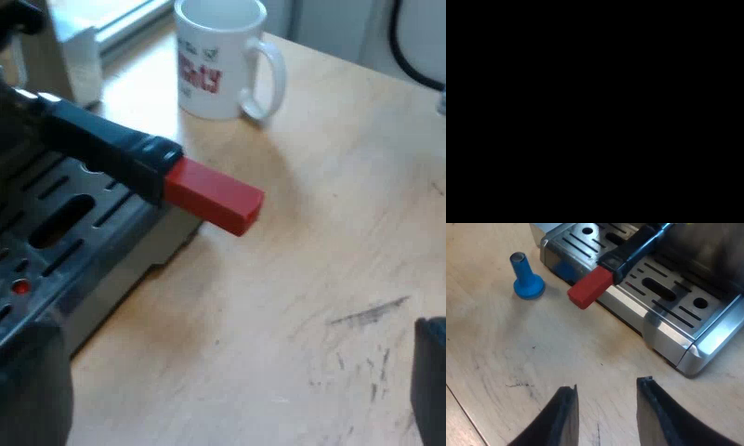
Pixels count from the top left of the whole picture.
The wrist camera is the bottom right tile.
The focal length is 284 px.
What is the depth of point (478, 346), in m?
0.426
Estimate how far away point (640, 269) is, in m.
0.418
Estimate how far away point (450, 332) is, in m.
0.442
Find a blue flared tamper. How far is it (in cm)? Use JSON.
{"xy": [526, 278], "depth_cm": 44.7}
